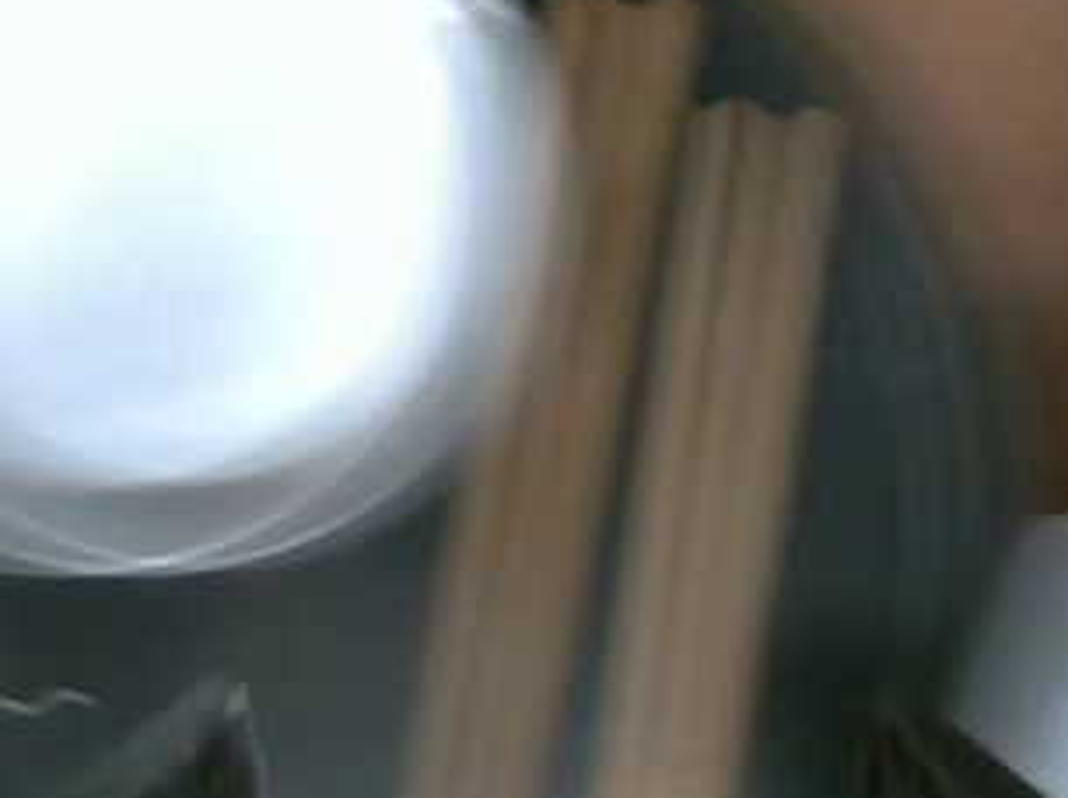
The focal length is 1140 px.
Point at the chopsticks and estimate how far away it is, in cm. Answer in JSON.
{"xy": [646, 474], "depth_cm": 30.4}
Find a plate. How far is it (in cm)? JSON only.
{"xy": [124, 194], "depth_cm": 30.7}
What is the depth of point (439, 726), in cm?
29.5
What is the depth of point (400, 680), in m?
0.297
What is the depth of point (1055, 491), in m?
0.310
